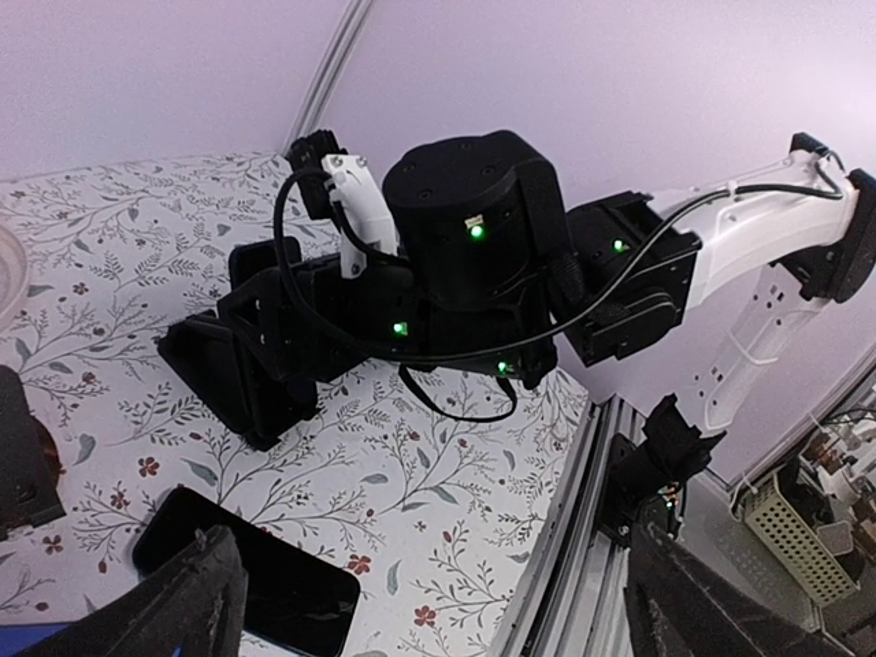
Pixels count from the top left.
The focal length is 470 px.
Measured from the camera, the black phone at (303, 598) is 26.1 cm away.
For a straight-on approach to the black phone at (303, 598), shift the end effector 8.6 cm to the left and 18.9 cm down.
